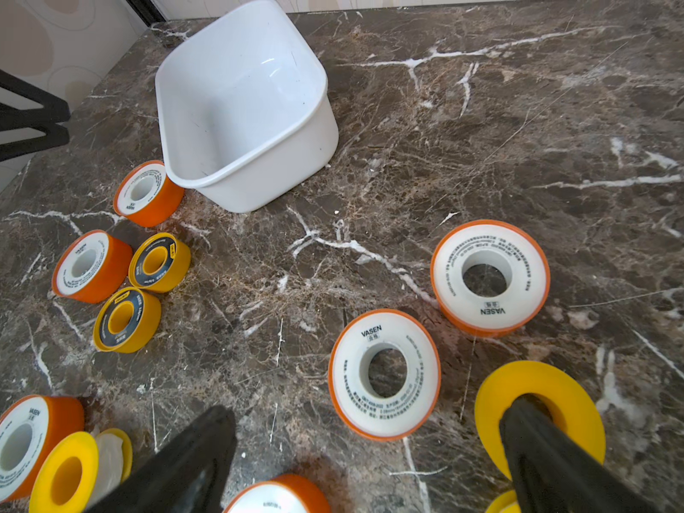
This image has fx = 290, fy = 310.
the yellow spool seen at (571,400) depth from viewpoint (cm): 13.8
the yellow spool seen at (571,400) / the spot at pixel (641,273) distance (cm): 9.9
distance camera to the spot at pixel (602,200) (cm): 19.2
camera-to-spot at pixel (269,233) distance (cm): 28.7
